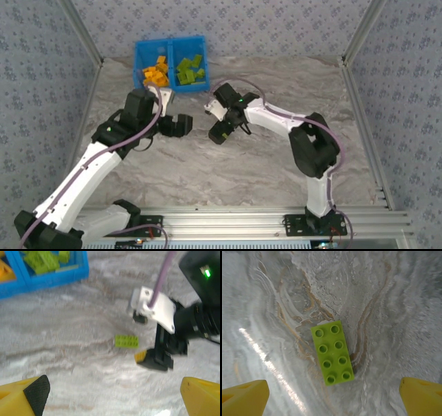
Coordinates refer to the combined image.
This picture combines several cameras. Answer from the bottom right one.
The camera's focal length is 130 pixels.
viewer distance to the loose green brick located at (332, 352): 5 in
